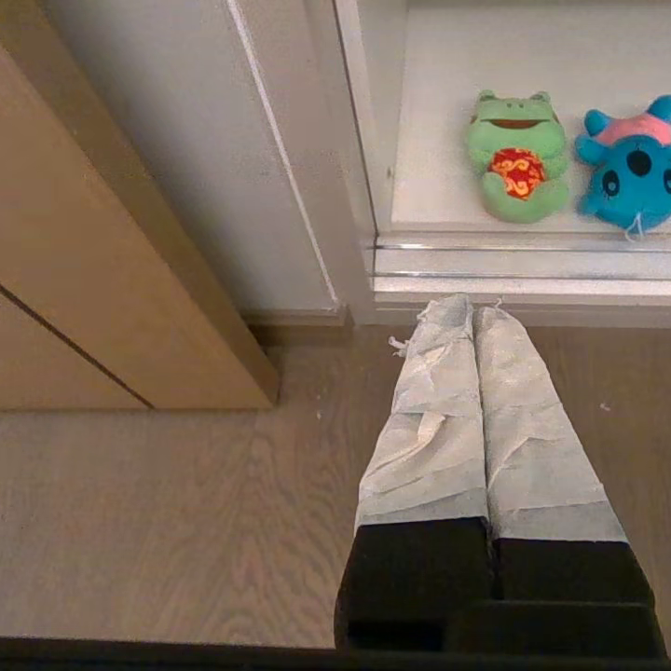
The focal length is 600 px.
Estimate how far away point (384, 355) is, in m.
0.809
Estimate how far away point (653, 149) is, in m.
0.717
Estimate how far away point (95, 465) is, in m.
0.767
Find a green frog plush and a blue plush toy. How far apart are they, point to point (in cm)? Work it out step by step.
Green frog plush: pixel (514, 131), depth ≈ 75.3 cm
Blue plush toy: pixel (638, 189), depth ≈ 70.7 cm
Offset in the image plane ≈ 16.2 cm
Depth offset = 75.3 - 70.7 = 4.6 cm
Total distance = √(offset in the image plane² + depth offset²) = √(16.2² + 4.6²) = 16.8 cm
